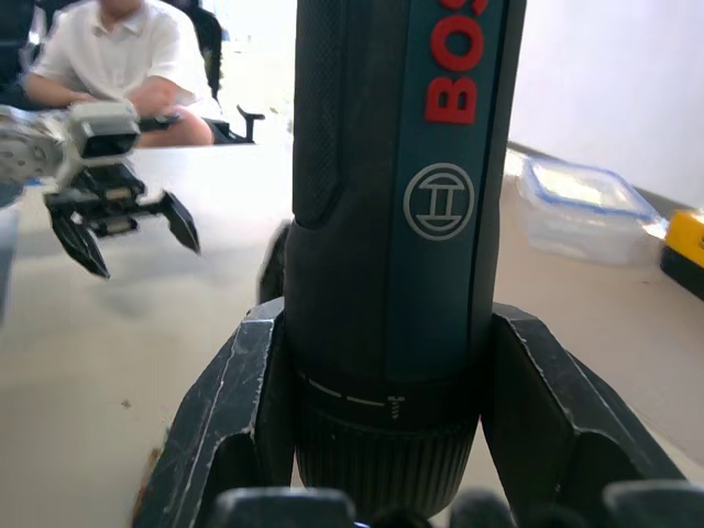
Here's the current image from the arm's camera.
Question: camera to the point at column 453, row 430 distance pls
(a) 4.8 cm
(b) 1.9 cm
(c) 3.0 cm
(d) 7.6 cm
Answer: (d)

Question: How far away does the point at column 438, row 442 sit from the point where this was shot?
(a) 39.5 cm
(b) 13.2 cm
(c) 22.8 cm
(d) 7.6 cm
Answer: (d)

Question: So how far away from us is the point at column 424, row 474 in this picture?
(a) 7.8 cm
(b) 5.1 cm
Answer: (a)

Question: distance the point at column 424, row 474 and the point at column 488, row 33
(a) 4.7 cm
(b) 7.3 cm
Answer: (b)

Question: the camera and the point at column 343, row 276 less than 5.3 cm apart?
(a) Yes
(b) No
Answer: (b)

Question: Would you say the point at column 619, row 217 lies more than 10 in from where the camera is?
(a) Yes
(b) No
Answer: (a)

